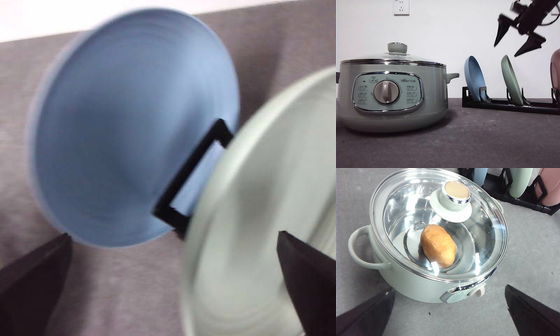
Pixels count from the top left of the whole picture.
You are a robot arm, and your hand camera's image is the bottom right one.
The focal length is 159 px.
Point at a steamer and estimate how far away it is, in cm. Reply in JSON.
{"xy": [418, 285], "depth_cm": 24.0}
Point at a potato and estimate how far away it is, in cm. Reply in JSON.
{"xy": [438, 245], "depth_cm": 29.2}
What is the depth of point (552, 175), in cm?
56.8
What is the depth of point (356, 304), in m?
0.297
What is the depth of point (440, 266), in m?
0.308
